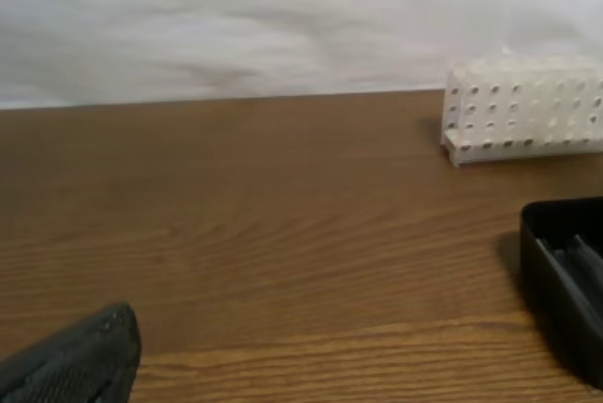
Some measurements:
Is the gripper to the left of the rack located at 539,110 in the image? (Y/N)
Y
tcp to the rack located at 539,110 along the approach axis, how far
Tell me briefly.
The approach depth from the fingertips to the rack located at 539,110 is about 381 millimeters.
